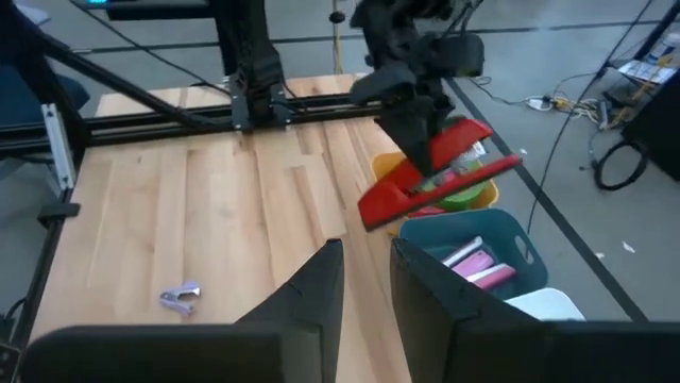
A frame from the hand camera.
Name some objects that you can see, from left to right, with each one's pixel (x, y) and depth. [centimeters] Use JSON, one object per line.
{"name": "purple staple remover", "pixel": [171, 299], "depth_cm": 50.2}
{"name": "yellow plastic bowl", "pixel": [381, 164], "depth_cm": 62.6}
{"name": "green object", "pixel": [461, 201], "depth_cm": 56.3}
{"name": "teal plastic bin", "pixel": [506, 240], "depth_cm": 56.4}
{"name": "white power adapter", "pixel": [539, 104], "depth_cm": 240.4}
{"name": "white plastic container", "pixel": [544, 304], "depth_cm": 47.5}
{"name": "black coiled cable", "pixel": [597, 165], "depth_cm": 197.4}
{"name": "white plastic container", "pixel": [670, 42], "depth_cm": 251.9}

